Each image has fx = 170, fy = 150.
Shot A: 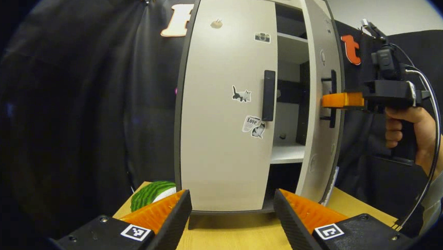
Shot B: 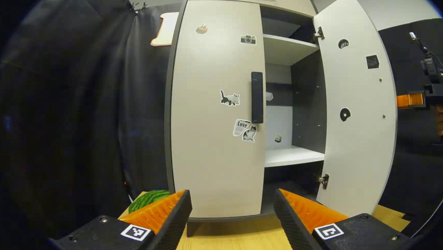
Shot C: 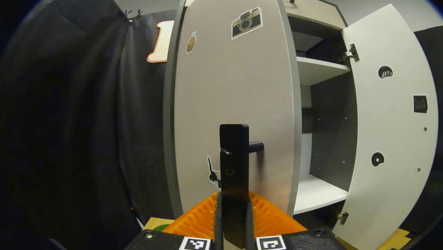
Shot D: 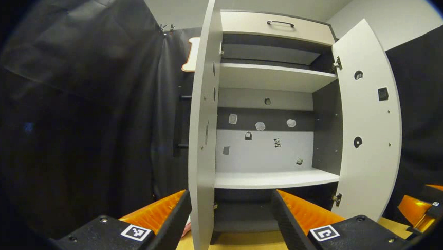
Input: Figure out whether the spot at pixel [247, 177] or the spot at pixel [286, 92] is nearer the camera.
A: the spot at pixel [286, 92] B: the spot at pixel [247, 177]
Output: B
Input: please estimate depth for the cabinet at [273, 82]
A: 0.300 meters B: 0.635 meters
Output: B
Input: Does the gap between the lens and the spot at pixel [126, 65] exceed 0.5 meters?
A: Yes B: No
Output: A
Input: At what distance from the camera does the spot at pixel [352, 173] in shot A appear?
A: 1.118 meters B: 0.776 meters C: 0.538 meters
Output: B
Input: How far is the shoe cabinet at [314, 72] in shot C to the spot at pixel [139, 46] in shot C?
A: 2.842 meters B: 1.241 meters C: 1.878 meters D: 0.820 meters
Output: D
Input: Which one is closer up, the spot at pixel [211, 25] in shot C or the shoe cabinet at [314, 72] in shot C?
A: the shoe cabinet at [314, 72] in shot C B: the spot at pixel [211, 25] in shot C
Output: B
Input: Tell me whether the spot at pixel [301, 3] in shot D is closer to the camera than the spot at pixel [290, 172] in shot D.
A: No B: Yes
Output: A
